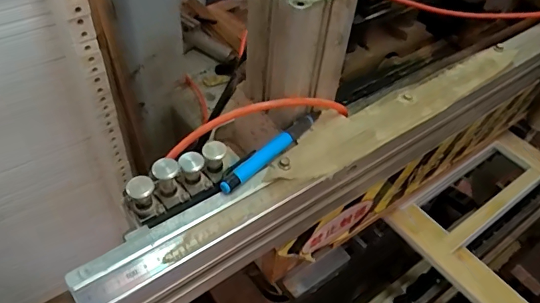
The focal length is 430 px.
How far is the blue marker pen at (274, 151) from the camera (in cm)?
35.9
